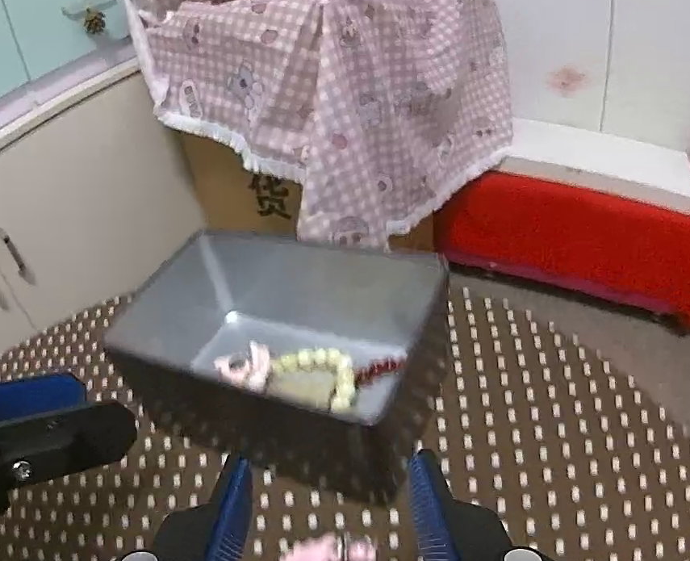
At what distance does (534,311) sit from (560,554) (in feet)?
3.916

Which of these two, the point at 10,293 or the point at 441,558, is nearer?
the point at 441,558

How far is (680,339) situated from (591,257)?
1.177 feet

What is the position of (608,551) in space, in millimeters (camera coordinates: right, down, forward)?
(115, 110, 168)

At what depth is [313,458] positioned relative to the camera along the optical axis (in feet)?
0.637

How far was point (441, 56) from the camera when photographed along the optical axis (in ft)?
3.211

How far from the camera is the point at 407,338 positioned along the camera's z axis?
0.863 ft

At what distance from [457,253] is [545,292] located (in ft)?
0.916

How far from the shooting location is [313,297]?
0.274 m

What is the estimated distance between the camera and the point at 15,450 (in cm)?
10.0

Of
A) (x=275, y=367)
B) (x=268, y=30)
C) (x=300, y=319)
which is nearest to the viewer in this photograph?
(x=275, y=367)

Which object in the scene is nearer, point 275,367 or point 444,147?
point 275,367

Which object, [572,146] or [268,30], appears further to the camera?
[572,146]

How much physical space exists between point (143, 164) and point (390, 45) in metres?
0.557

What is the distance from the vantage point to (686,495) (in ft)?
0.586

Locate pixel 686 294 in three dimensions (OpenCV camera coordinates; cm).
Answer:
(87.0, 0.2, 105.9)

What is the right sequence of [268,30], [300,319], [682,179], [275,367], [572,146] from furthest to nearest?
[572,146] > [682,179] > [268,30] > [300,319] > [275,367]

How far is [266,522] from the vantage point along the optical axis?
20.3cm

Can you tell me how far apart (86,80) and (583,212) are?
1155mm

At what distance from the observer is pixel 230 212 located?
112.7 cm

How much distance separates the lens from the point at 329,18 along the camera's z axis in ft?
2.324

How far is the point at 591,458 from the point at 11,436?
23.2cm

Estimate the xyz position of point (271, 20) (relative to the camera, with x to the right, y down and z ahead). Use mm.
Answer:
(-115, -434, 741)
